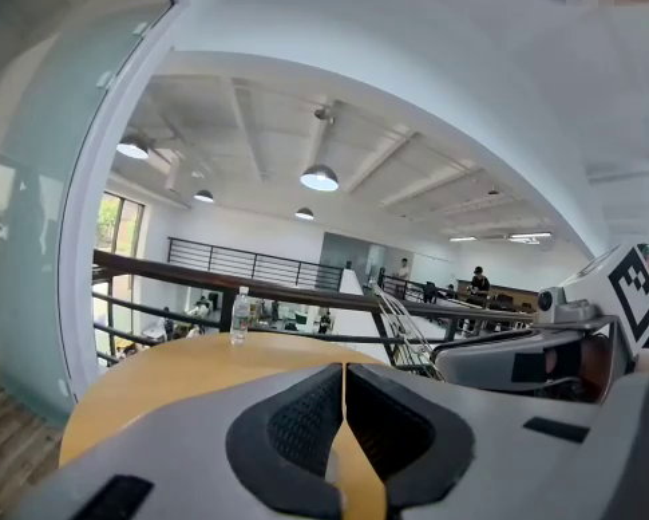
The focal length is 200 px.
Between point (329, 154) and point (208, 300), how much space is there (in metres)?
5.684

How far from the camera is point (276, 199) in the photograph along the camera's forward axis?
6.316m

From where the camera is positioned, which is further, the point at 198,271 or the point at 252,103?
the point at 252,103

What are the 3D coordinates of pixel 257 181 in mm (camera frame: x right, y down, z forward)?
(-2185, -2527, 6231)

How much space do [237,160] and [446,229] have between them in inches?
287.35

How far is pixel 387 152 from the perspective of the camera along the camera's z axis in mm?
3828

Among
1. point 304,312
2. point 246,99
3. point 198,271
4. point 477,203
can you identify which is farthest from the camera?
point 304,312

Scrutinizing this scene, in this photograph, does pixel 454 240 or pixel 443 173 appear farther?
pixel 454 240

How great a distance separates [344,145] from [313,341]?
4442 millimetres

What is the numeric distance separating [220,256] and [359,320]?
4.825m

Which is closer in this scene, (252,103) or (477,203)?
(252,103)

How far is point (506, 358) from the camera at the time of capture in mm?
91

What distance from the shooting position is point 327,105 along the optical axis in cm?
275.7

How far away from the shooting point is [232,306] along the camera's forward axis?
34.53 inches

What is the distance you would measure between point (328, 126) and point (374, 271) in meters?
4.476

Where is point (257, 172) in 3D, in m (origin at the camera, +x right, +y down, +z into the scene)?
(-1.976, -2.552, 5.570)

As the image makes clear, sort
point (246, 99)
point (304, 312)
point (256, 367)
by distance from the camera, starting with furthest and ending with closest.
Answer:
point (304, 312)
point (246, 99)
point (256, 367)

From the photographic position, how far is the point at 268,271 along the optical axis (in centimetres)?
646.3

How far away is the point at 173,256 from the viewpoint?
6.003 meters

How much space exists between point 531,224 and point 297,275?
7.261 metres

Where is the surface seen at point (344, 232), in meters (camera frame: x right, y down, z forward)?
(0.646, -0.896, 6.494)

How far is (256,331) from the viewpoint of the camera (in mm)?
898

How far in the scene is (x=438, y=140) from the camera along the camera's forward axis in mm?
1237
